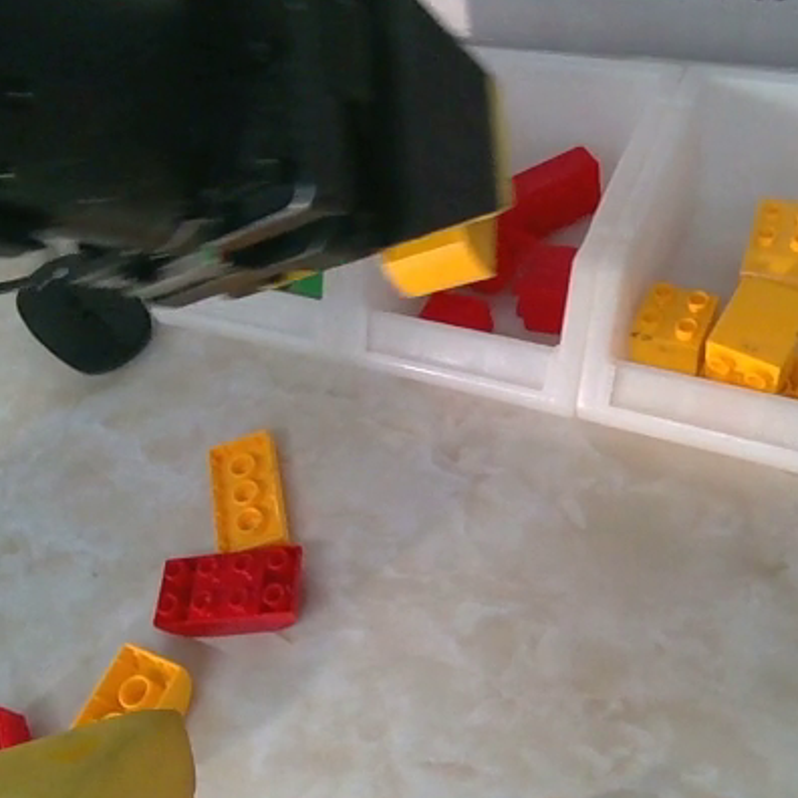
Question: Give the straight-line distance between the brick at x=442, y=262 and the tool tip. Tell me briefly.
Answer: I'd put it at 15.8 cm.

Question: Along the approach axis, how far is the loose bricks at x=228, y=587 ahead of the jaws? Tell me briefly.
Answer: 21.3 cm ahead.

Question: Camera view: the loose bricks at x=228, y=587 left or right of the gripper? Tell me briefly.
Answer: Confirmed: left.

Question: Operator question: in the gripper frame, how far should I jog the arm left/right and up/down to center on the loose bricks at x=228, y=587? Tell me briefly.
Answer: Move the gripper 11.5 cm left and 12.9 cm down.

